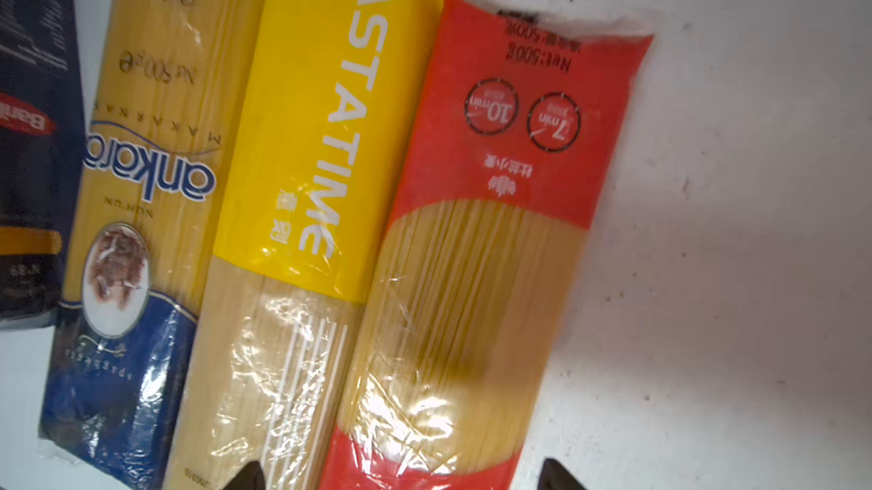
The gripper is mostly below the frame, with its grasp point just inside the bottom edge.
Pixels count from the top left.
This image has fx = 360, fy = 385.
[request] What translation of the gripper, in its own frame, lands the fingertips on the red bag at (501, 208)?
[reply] Right: 41 mm; up: 45 mm; forward: 84 mm.
